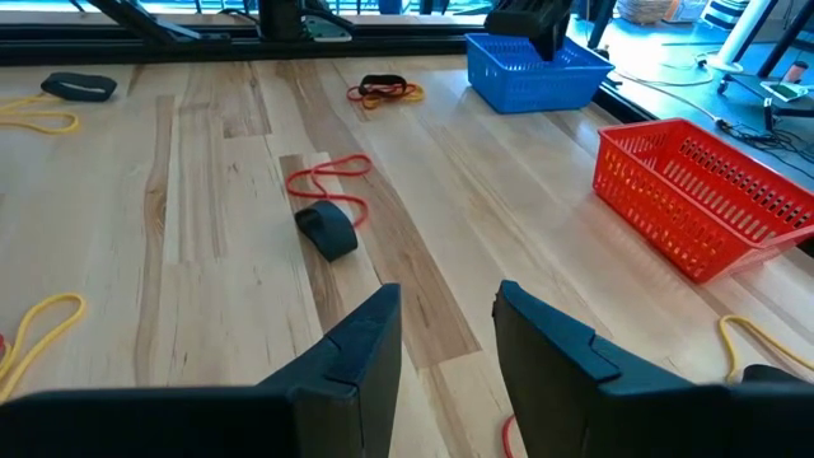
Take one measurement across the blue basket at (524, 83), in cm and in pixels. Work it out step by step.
True span: about 15.7 cm
Opposite edges: (469, 71), (602, 79)
Span in the image = sqrt((602 - 469)^2 + (79 - 71)^2) = 133 px
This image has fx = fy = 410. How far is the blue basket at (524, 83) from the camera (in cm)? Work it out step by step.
Distance = focal length * true span / span in the image = 410 * 15.7 / 133 = 48.4 cm
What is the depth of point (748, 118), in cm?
278.3
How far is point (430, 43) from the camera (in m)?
0.592
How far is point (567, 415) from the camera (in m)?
0.065
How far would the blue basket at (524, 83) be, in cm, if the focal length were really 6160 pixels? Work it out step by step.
Distance = focal length * true span / span in the image = 6160 * 15.7 / 133 = 727.2 cm
